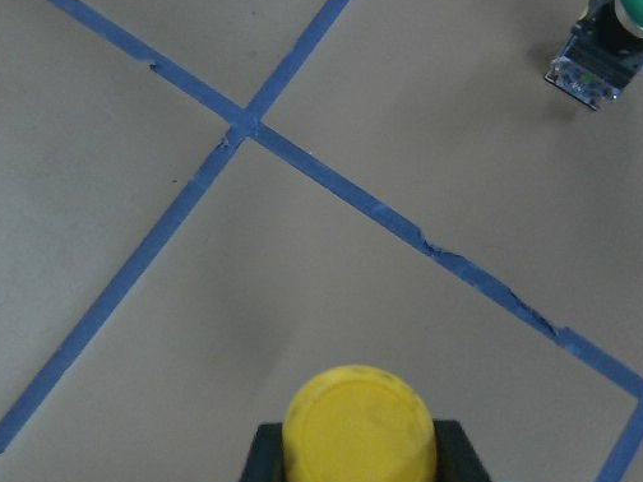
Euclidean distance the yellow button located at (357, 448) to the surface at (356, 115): 20.3 centimeters.
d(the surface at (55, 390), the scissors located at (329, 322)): Scissors not found.
